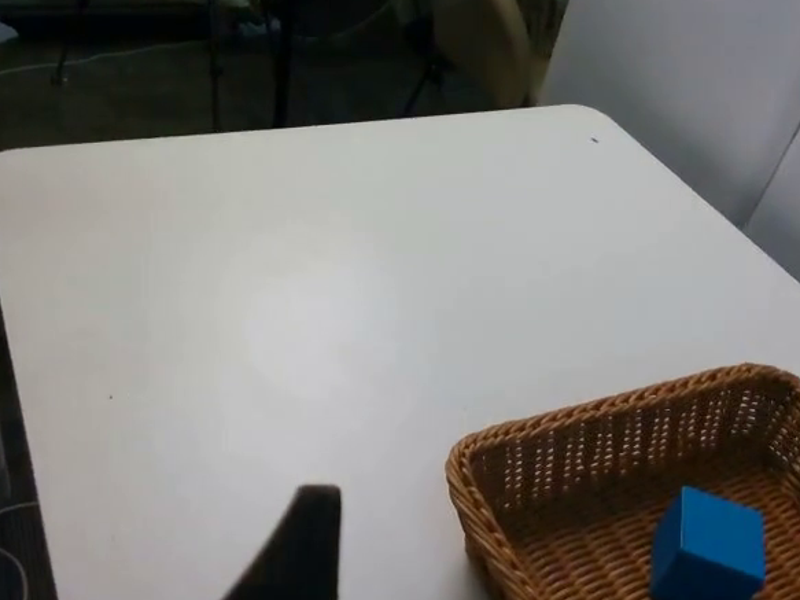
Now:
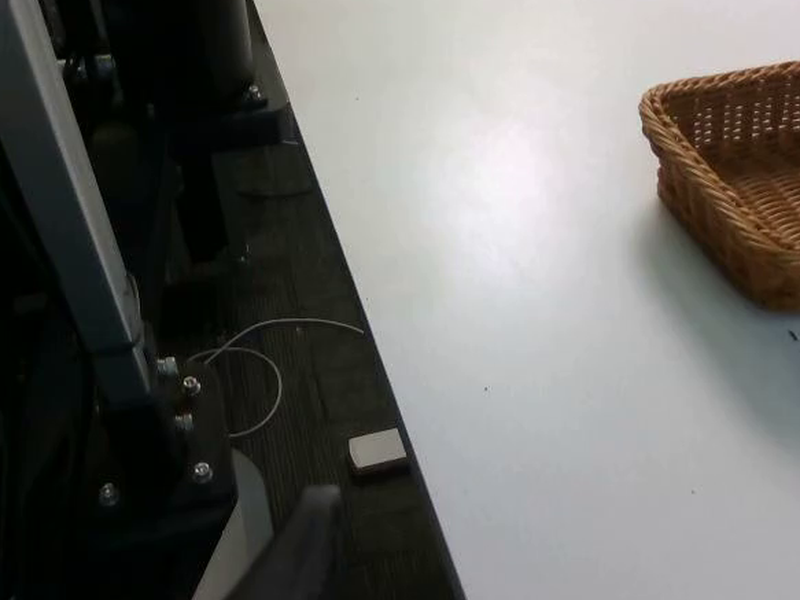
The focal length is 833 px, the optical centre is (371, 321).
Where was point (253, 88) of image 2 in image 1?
out of view
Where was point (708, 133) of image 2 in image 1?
[519, 479]
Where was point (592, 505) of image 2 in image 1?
out of view
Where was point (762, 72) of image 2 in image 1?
[575, 415]
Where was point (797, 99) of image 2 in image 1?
[610, 437]
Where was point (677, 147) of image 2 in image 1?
[492, 542]
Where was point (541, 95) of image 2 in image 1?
[335, 394]
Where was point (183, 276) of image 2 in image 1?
out of view
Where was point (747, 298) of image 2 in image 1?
out of view
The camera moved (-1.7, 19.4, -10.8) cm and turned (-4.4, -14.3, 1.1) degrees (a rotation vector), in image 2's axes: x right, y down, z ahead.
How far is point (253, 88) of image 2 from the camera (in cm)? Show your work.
In image 1: out of view, so can't triangulate
Depth by eye: about 57.8 cm
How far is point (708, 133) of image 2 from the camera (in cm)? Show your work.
In image 1: (519, 479)
Lens distortion: small
With the camera's turn undone = (519, 479) rotated by (4.4, 14.3, -1.1) degrees = (748, 418)
Parallax in y = 418 - 133 = 285 px
Pixels from centre = 418 - 321 = 97 px
Depth = (focal length * move down - pixels from centre * move ahead) / parallax = (833 * 19.4 - 97 * (-10.8)) / 285 = (16160.2 - (-1047.6)) / 285 = 17207.8 / 285 = 60.4 cm
